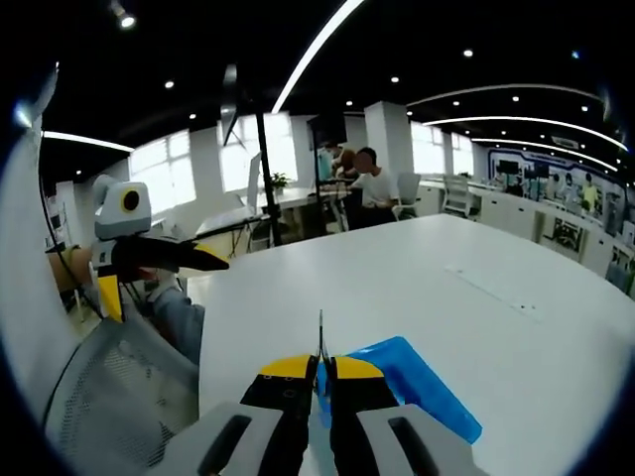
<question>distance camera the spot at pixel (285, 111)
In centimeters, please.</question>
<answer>It's 370.9 centimeters away.</answer>
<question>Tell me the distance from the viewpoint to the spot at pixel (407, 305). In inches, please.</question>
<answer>Its depth is about 14.5 inches.</answer>
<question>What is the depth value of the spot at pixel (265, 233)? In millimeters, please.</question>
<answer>2413 millimeters or so.</answer>
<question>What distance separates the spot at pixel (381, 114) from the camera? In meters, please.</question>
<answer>The camera is 3.004 meters from the spot at pixel (381, 114).</answer>
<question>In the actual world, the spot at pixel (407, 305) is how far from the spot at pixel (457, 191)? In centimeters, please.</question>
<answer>About 262.4 centimeters, straight-line.</answer>
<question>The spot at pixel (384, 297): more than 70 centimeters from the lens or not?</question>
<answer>no</answer>
